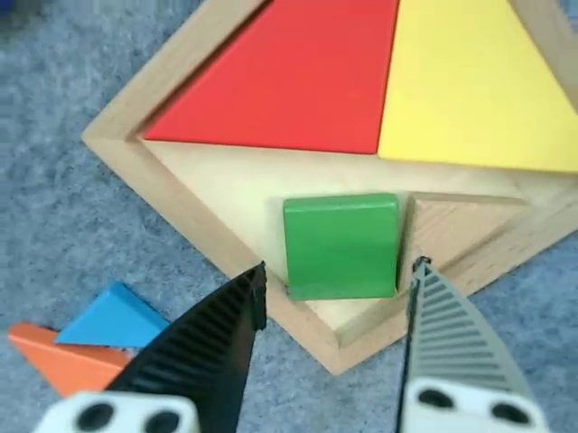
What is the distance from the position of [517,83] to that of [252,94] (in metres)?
0.071

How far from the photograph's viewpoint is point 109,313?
148 mm

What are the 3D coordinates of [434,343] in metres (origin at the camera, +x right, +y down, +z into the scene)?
(0.032, 0.027, 0.089)

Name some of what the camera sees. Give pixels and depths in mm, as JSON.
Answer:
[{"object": "plain wood triangle", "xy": [456, 225], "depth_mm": 128}, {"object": "square wooden tray", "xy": [135, 153], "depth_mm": 122}, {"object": "green square", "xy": [341, 244], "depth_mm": 131}]

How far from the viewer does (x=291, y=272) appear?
0.445 ft

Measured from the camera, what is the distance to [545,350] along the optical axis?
15.7 centimetres

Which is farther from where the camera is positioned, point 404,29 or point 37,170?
point 37,170

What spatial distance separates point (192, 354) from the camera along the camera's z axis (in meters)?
0.091

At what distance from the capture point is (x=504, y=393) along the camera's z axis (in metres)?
0.075

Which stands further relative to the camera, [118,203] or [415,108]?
[118,203]

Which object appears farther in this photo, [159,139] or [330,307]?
[330,307]

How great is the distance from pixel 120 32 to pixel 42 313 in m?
0.109

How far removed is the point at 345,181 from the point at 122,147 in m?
0.068

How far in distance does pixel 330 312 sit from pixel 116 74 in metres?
0.105

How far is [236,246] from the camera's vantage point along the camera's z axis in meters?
0.136

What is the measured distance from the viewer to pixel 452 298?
0.103 meters

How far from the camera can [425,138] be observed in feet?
0.380

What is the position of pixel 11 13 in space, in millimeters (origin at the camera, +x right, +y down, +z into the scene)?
(-79, -59, 115)
